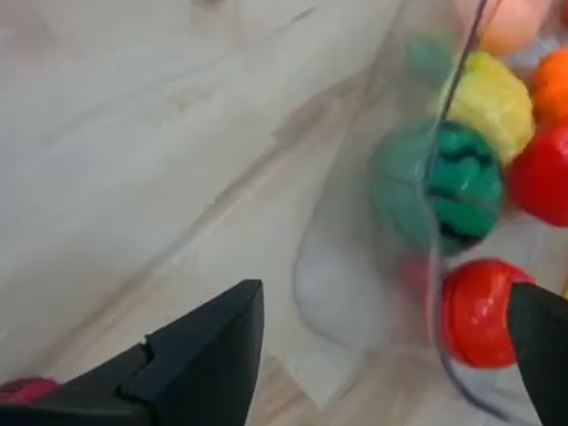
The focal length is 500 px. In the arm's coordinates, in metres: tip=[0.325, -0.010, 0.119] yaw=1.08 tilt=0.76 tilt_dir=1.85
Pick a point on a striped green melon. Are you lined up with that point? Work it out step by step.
Striped green melon: at (439, 187)
Where the gripper would land if it went straight down: (207, 296)
Offset right in the image ≈ 0.075 m
Offset up in the image ≈ 0.044 m
Image right, in the arm's axes = (cos(yaw), sin(yaw)) = (cos(1.08), sin(1.08)) = (0.471, 0.882)
Image up, in the arm's axes = (-sin(yaw), cos(yaw)) = (-0.882, 0.471)
Move = offset right · image right + offset up · image up = 0.075 · (0.471, 0.882) + 0.044 · (-0.882, 0.471) = (-0.003, 0.087) m
New position = tip + move = (0.325, -0.010) + (-0.003, 0.087) = (0.322, 0.077) m
Distance to move = √((-0.003)² + 0.087²) = 0.087 m
Lined up (within 0.02 m)? 0.087 ≥ 0.02, so no
